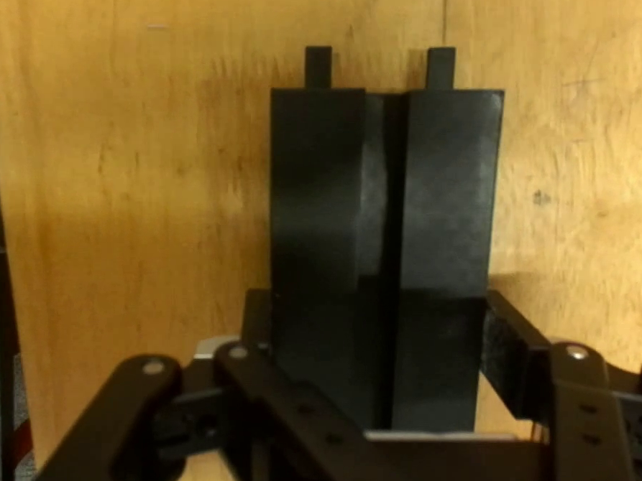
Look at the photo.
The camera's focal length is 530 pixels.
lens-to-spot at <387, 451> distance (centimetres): 9.3
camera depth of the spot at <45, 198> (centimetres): 16.5
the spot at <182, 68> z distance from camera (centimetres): 16.1
